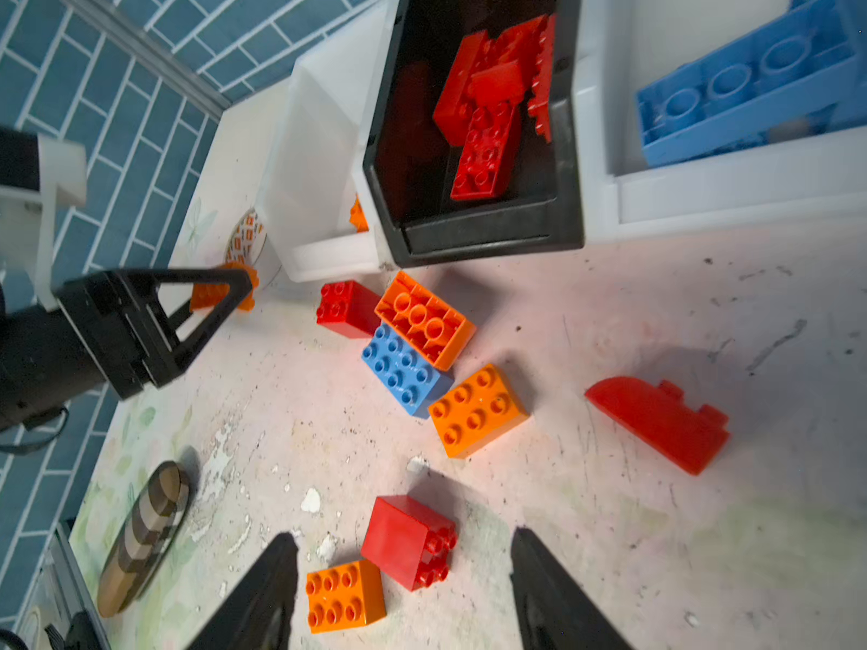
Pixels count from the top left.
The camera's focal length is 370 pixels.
[request] If the photo were flipped upside down, which of the red rectangular plastic brick at pixel (412, 538) or the orange plastic brick at pixel (480, 411) would end up nearer the bottom edge? Answer in JSON.
[reply] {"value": "the orange plastic brick"}
[request] If I slice the image with a vertical cut through the gripper, which piece, right or left, would not contain the orange plastic brick at pixel (480, 411)? Answer in JSON.
[reply] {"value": "left"}
